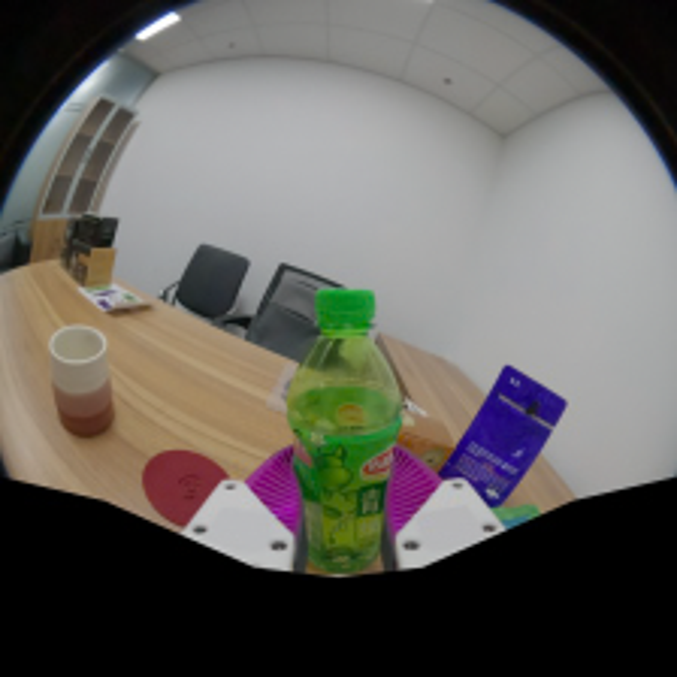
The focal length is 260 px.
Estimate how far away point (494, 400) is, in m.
0.306
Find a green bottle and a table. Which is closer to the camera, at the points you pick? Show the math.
Green bottle: pixel (343, 424), depth ≈ 9.2 cm
Table: pixel (188, 388), depth ≈ 30.6 cm
Depths: 9.2 < 30.6
Answer: green bottle
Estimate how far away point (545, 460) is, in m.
0.502
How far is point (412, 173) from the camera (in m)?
1.377
